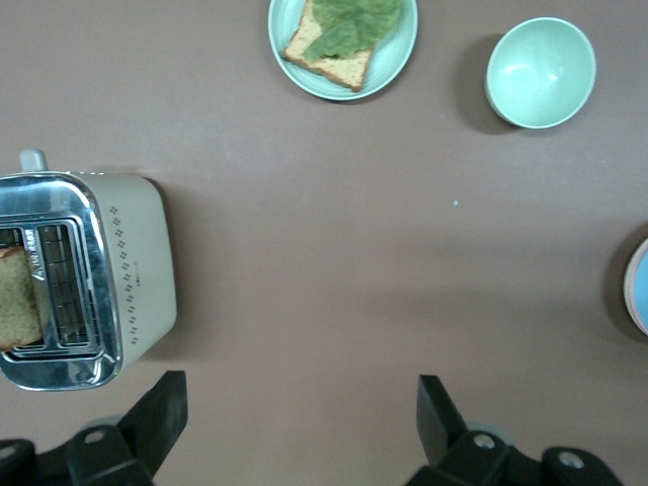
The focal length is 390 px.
For alignment with the toaster at x=86, y=272, the direction of travel is left.
Counting only the direction the gripper points, the toaster at x=86, y=272 is ahead of the jaw tips by 26.6 centimeters.
